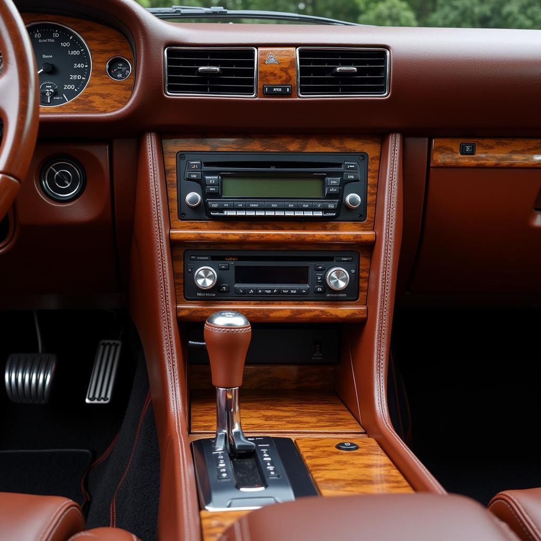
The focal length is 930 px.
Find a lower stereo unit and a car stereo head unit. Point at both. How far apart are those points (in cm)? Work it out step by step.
Lower stereo unit: pixel (271, 276), depth ≈ 96.2 cm
Car stereo head unit: pixel (272, 185), depth ≈ 95.7 cm
Offset in the image plane ≈ 9.3 cm
Depth offset = 96.2 − 95.7 = 0.5 cm
Distance = √(offset in the image plane² + depth offset²) = √(9.3² + 0.5²) = 9.3 cm
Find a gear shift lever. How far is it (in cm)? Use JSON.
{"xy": [228, 376], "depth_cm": 78.0}
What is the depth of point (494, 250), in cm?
103.9
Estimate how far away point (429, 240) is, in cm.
103.1
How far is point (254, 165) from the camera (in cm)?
95.5
